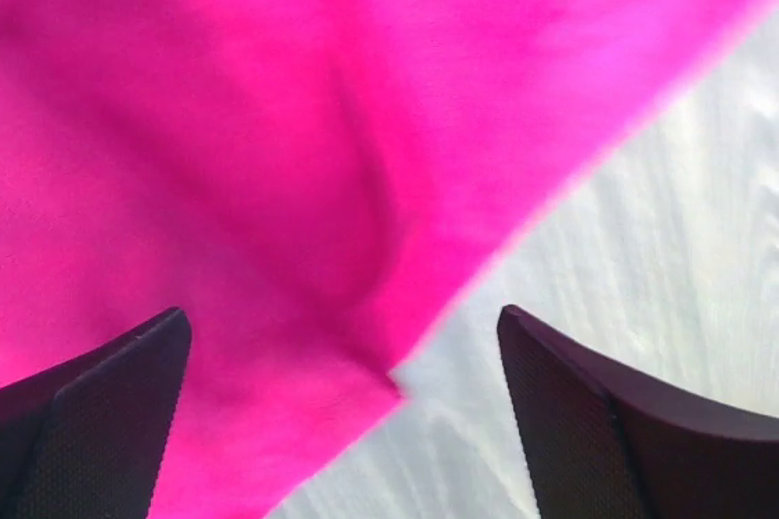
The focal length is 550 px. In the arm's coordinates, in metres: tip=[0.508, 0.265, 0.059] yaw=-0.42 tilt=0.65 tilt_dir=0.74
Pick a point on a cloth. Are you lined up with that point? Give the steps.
Cloth: at (277, 125)
Where the gripper would land if lowered vertically: (315, 281)
Offset right in the picture ~ -0.010 m
Offset up in the picture ~ 0.050 m
Picture right, in the arm's axes = (cos(yaw), sin(yaw)) = (cos(-0.42), sin(-0.42)) = (0.913, -0.408)
Picture up, in the arm's axes = (-sin(yaw), cos(yaw)) = (0.408, 0.913)
Move = offset right * picture right + offset up * picture up = -0.010 * (0.913, -0.408) + 0.050 * (0.408, 0.913) = (0.011, 0.050) m
Target = tip + move = (0.508, 0.265) + (0.011, 0.050) = (0.519, 0.315) m
Distance to move = sqrt(0.011**2 + 0.050**2) = 0.051 m
Lined up (within 0.02 m)? 0.051 >= 0.02, so no
